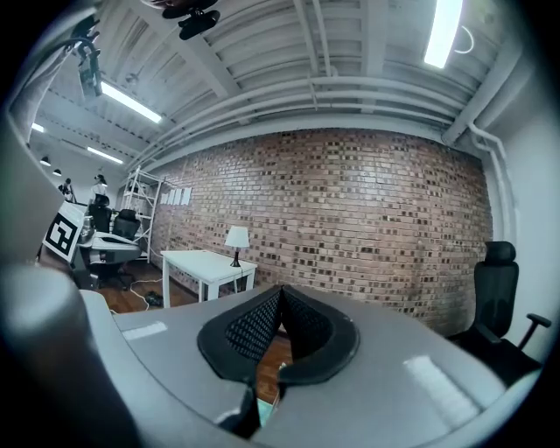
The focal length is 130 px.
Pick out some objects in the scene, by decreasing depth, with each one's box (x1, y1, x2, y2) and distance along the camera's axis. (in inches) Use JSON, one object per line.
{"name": "white paper sheet", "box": [181, 187, 192, 206], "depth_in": 73.8}
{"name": "white table lamp", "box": [225, 226, 249, 267], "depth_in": 43.0}

